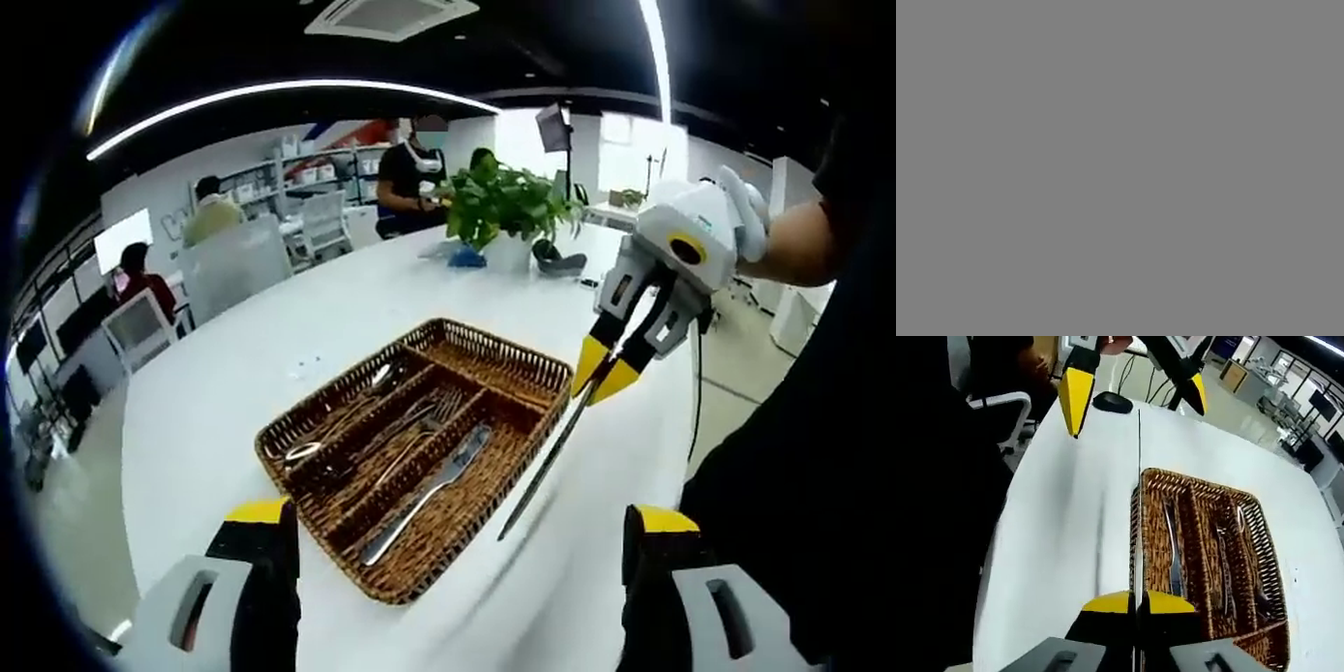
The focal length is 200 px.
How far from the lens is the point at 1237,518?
0.301 meters

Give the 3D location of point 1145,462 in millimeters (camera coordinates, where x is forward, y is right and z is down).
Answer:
(389, 48, -81)

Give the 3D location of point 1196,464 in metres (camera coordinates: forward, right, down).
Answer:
(0.431, 0.171, -0.089)

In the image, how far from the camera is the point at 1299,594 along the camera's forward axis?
0.299m

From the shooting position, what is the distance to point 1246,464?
50.4 cm

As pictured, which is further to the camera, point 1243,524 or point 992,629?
point 1243,524

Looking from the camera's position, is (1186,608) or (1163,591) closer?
(1186,608)

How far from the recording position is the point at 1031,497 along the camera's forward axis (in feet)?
0.943

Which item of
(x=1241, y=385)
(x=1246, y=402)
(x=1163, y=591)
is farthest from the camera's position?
(x=1246, y=402)

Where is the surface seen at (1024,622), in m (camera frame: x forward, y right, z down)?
(0.193, -0.114, 0.140)

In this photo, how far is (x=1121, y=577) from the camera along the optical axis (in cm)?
25.6

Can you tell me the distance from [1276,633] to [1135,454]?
0.430 m

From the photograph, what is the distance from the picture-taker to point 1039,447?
0.346 m

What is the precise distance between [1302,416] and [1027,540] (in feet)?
19.811

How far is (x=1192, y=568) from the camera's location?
0.858ft

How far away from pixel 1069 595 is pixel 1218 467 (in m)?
0.428

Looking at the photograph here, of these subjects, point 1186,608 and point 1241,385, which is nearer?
point 1186,608

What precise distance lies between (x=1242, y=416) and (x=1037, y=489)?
4.191 meters

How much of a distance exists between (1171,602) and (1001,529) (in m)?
0.247

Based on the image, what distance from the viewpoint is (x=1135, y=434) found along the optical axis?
433 mm

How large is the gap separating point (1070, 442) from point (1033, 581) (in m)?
0.256

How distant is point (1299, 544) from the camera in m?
0.388

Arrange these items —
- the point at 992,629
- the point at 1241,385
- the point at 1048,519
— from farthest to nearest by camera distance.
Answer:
the point at 1241,385 → the point at 1048,519 → the point at 992,629
